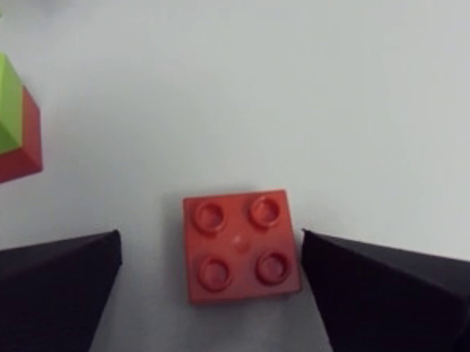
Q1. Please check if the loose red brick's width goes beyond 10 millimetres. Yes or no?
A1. yes

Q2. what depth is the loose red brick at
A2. 100 millimetres

